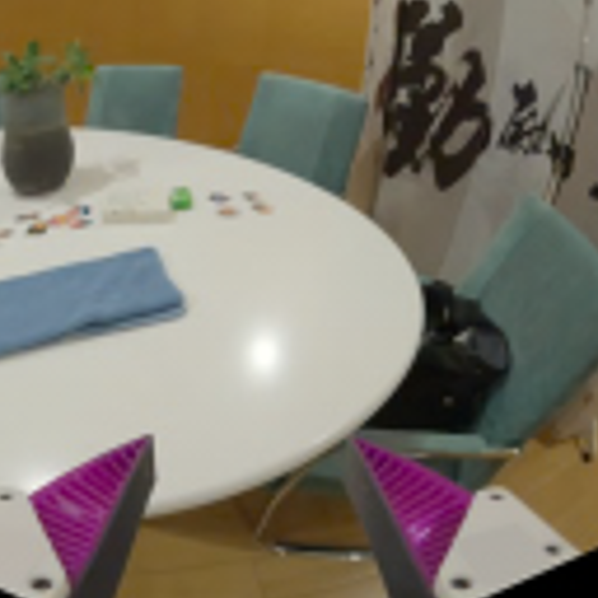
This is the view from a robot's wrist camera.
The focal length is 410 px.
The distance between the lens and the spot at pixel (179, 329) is 59 cm.
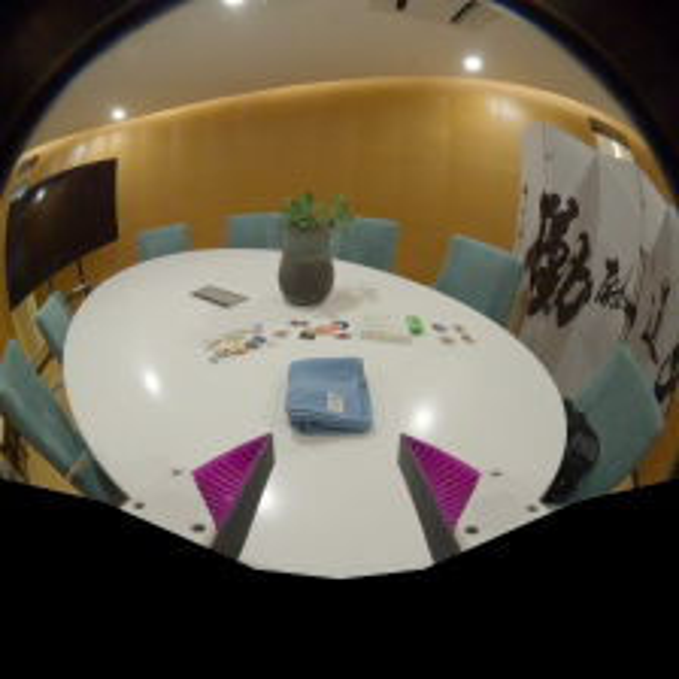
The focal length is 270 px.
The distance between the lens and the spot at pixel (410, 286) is 118 cm.
